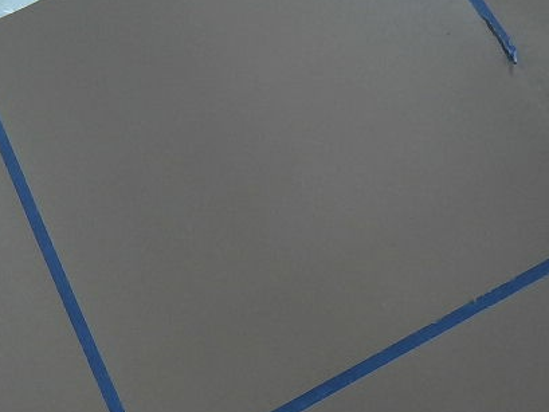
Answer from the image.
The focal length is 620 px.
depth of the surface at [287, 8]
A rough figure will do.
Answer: 53 cm.
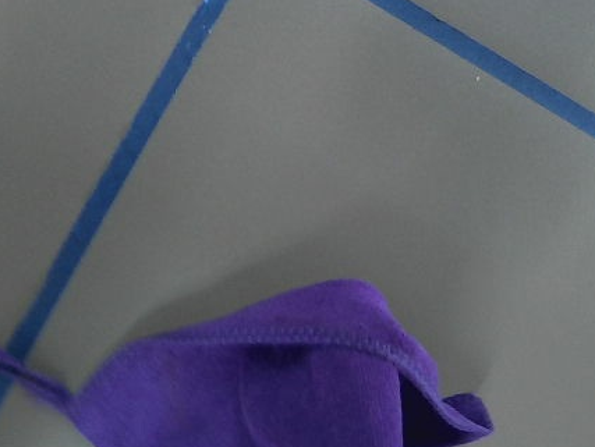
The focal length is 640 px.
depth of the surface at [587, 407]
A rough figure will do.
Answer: 31 cm.
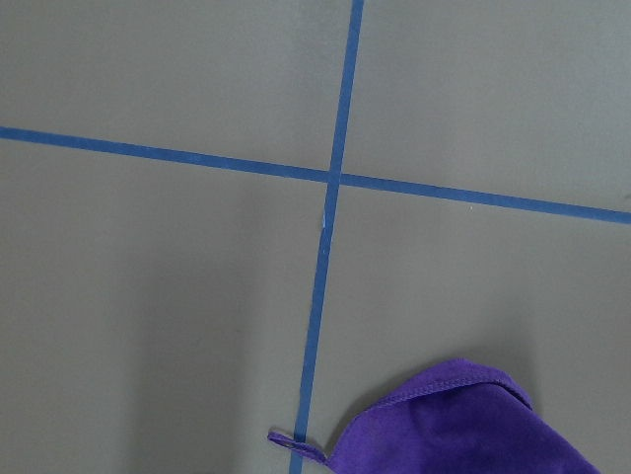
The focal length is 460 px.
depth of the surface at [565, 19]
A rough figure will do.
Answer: 41 cm.
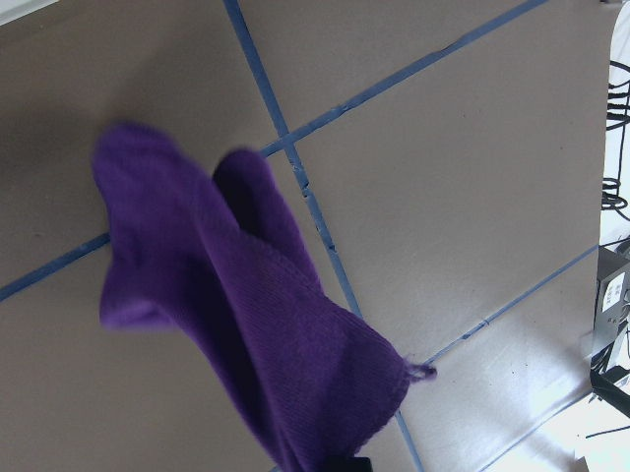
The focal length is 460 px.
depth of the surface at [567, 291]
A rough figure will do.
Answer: 73 cm.
